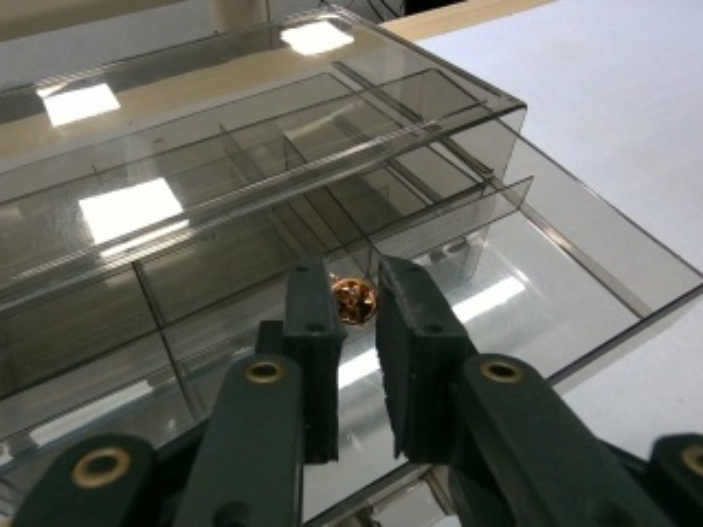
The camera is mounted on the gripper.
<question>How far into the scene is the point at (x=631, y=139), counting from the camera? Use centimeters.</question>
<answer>36.4 centimeters</answer>
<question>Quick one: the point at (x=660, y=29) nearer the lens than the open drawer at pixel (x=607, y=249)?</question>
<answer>Nope</answer>
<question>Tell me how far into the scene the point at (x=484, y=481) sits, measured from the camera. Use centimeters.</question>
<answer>6.5 centimeters</answer>
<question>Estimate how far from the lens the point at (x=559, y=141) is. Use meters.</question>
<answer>0.360 meters</answer>
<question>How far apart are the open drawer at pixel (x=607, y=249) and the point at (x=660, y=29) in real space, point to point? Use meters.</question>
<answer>0.451 meters</answer>
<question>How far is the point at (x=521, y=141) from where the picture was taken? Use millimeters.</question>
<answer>184 millimeters</answer>
